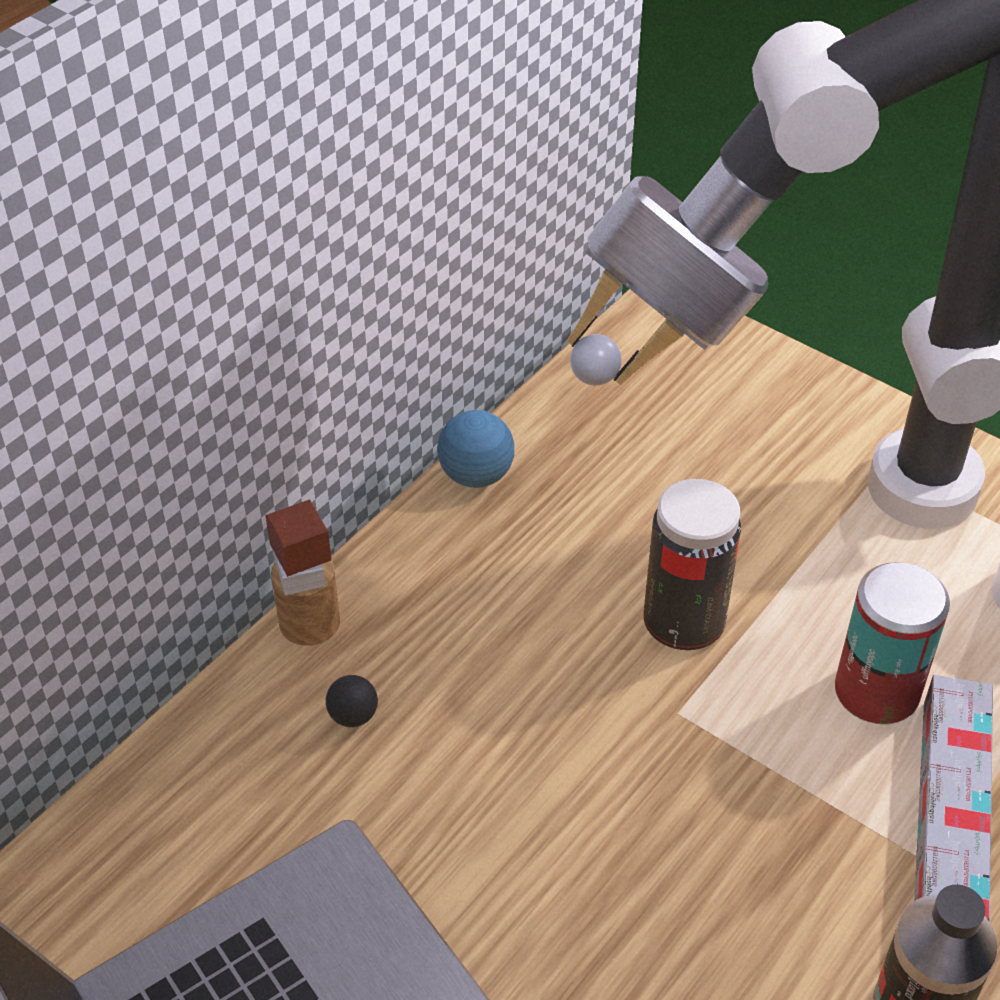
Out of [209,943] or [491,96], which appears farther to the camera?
[491,96]

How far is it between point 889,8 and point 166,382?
2709 millimetres

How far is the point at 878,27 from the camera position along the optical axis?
1.107m

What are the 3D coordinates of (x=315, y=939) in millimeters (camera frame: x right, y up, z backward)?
(-127, -301, -1138)

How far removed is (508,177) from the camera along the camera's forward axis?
1.410m

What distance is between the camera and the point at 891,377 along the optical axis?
2723mm

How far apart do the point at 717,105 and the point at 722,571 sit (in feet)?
7.120

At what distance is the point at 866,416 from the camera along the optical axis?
58.93 inches

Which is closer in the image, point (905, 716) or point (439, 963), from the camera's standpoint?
point (439, 963)

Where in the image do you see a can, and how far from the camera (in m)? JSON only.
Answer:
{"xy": [891, 642], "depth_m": 1.194}

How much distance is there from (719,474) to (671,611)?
20.7cm

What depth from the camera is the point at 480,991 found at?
111.3 cm

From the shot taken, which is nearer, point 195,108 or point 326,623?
point 195,108

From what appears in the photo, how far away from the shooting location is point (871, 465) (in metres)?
1.423

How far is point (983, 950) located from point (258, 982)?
0.473 metres

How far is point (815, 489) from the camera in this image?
4.713 feet

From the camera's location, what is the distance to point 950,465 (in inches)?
54.07

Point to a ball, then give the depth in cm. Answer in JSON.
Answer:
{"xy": [351, 701], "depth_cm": 124.3}

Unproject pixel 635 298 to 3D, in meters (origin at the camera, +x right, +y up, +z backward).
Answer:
(0.131, 0.195, -1.606)
